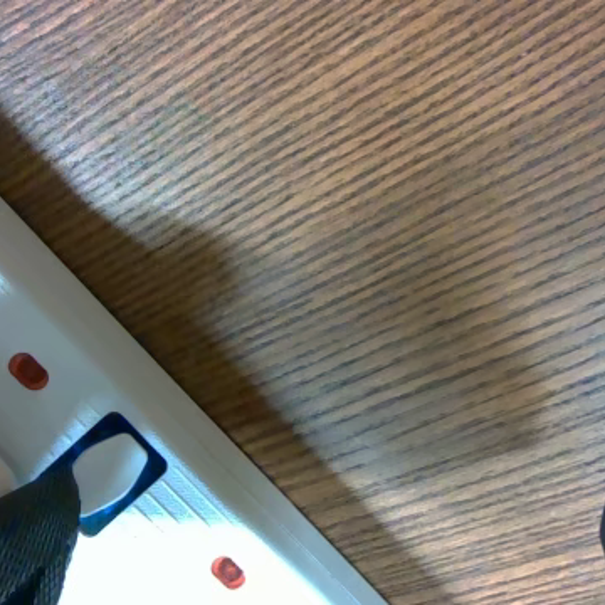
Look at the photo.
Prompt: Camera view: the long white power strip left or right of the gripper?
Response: left

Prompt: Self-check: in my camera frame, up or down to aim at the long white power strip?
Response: up

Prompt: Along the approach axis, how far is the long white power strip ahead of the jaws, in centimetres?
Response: 1.9 centimeters

